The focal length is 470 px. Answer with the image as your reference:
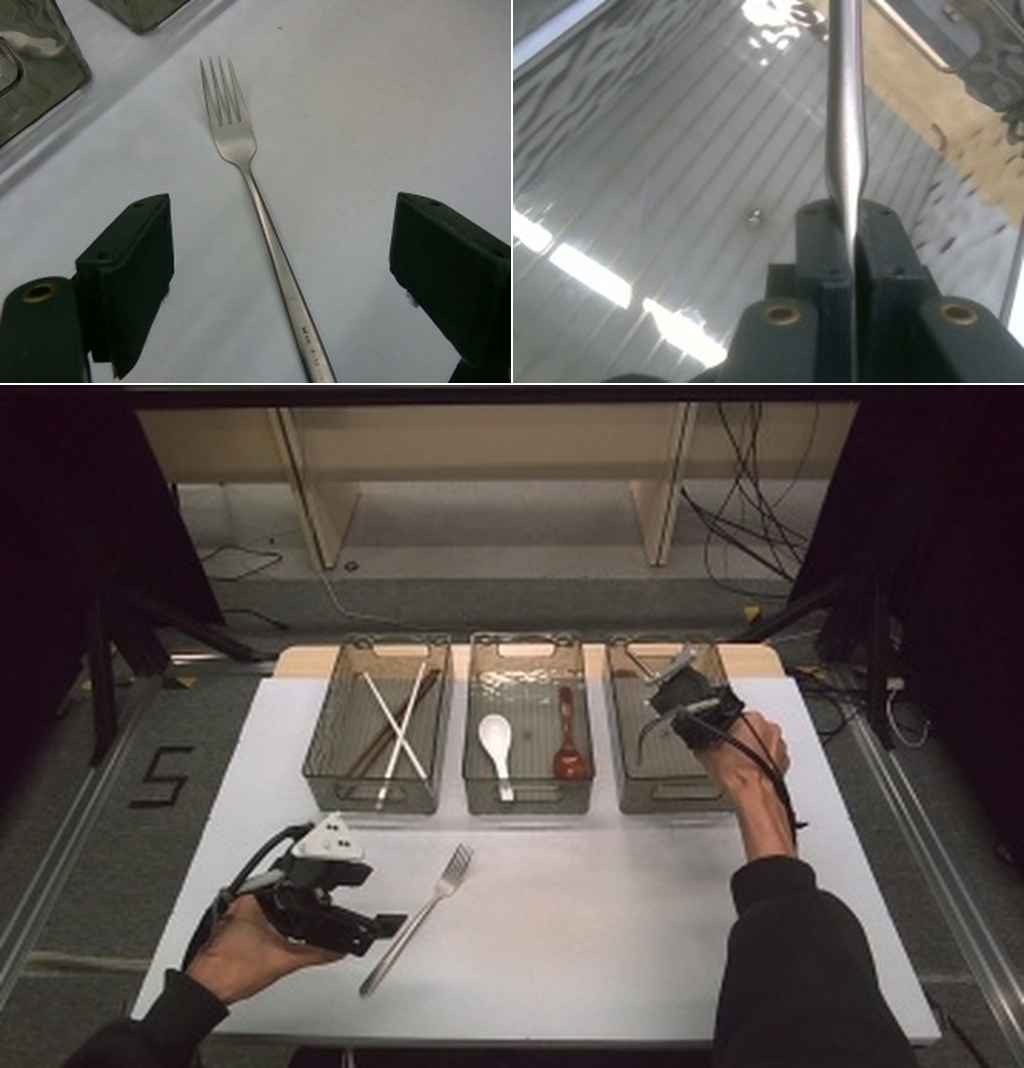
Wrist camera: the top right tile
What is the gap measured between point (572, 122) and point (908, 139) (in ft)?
0.586

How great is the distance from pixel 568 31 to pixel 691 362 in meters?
0.120

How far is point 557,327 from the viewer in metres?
0.162

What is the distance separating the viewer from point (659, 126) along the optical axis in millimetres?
201

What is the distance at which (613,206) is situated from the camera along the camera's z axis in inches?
7.19

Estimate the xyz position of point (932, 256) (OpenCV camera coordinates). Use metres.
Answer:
(0.076, 0.030, 0.214)

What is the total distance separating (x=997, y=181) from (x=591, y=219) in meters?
0.174

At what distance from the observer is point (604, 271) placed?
0.174m

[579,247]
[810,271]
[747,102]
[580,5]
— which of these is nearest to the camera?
[810,271]

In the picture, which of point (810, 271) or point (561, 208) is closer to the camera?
point (810, 271)

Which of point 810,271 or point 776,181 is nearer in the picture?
point 810,271

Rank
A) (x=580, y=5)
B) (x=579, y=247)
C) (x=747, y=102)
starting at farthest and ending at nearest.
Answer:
(x=747, y=102) > (x=580, y=5) > (x=579, y=247)

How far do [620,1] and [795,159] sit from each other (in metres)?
0.118

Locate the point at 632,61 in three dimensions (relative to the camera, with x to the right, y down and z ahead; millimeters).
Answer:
(-49, -48, 178)

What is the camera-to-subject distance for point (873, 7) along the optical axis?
24.6 cm

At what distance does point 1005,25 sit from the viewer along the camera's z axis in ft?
0.712

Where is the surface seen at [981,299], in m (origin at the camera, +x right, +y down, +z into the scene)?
(0.079, 0.040, 0.168)

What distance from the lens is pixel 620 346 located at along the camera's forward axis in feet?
0.553

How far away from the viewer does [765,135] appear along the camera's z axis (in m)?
0.224

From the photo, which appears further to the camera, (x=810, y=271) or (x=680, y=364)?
(x=680, y=364)

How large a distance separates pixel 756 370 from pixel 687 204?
0.471 feet

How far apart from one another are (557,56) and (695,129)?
9.2cm

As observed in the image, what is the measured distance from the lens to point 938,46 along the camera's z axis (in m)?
0.241
